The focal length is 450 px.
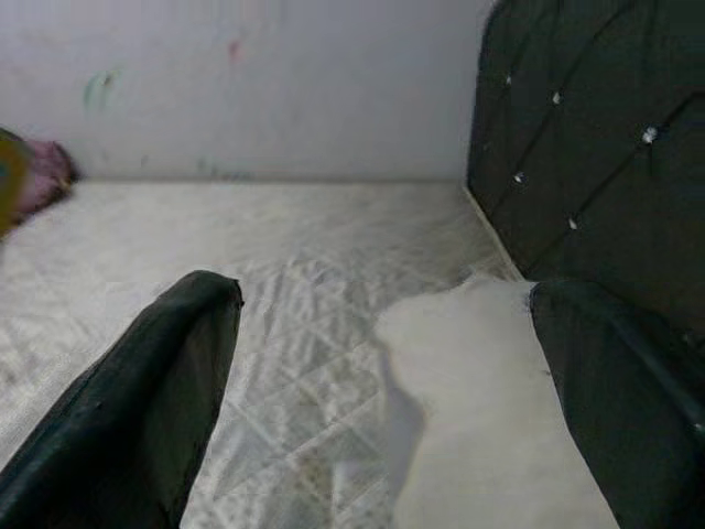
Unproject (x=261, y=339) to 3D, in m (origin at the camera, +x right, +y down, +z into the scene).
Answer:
(-0.149, 0.132, 0.745)

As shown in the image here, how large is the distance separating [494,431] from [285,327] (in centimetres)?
44.7

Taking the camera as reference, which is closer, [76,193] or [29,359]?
[29,359]

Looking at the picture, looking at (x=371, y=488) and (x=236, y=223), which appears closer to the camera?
(x=371, y=488)

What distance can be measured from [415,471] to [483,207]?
2.822 feet

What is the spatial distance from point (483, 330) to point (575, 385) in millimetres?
445

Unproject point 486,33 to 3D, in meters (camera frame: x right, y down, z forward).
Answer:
(0.343, -0.578, 1.141)

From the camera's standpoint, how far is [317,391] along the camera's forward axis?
647mm

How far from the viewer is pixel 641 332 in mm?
72

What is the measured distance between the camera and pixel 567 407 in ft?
0.299

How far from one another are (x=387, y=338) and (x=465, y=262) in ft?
1.344

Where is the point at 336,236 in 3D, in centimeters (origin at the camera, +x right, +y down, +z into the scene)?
(-3.6, -5.7, 106.2)

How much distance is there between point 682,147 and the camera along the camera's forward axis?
1.552 feet

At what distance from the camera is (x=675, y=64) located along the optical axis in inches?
19.14

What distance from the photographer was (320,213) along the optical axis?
118.3cm

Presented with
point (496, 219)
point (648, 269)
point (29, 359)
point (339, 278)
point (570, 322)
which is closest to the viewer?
point (570, 322)

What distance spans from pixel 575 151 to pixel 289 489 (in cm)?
62.5

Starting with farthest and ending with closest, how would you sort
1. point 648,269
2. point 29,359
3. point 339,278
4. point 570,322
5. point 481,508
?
point 339,278 → point 29,359 → point 648,269 → point 481,508 → point 570,322

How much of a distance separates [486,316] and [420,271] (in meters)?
0.392

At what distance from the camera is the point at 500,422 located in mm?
402

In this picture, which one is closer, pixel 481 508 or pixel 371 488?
pixel 481 508

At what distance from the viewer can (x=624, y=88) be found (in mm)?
571

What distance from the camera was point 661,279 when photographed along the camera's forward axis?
19.69 inches
